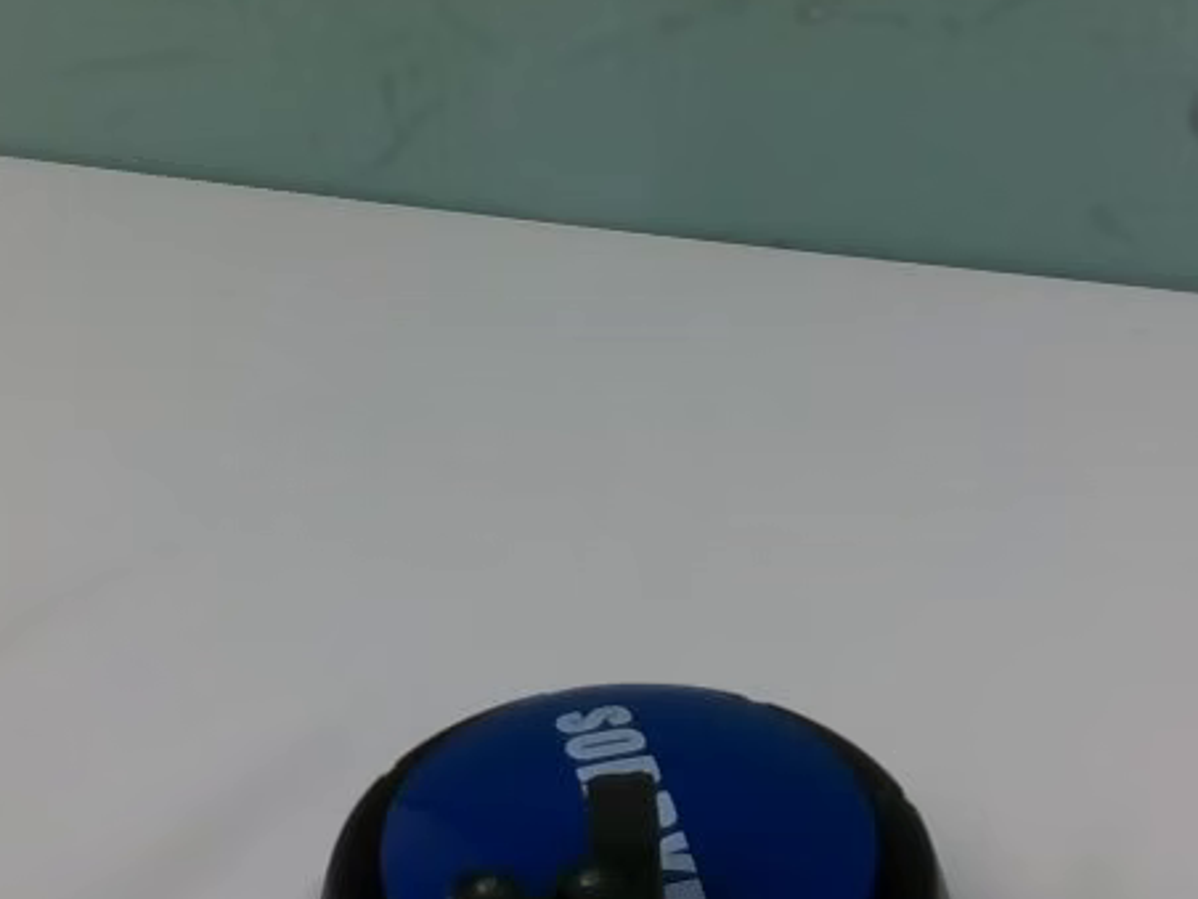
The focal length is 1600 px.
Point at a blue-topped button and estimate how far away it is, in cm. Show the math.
Position in the image: (764, 820)
Opposite edges: (386, 832), (879, 850)
Apparent size = √((879 - 386)² + (850 - 832)²) = 493 px
True size ≈ 6.2 cm
Distance = focal length · true size / apparent size = 1600 · 6.2 / 493 = 20.1 cm
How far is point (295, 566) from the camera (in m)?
0.350
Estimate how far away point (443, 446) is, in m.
0.396
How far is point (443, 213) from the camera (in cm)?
55.0
